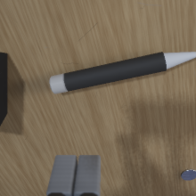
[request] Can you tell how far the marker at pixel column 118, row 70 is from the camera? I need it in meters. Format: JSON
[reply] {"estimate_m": 0.181}
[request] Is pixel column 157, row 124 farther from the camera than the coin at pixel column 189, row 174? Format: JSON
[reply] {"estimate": false}
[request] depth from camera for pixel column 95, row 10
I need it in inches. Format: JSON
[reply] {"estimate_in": 6.6}
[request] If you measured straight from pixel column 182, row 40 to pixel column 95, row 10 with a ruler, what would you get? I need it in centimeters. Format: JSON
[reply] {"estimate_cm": 7.3}
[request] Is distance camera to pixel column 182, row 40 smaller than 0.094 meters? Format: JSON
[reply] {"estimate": false}
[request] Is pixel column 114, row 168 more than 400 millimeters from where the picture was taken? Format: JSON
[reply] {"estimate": false}
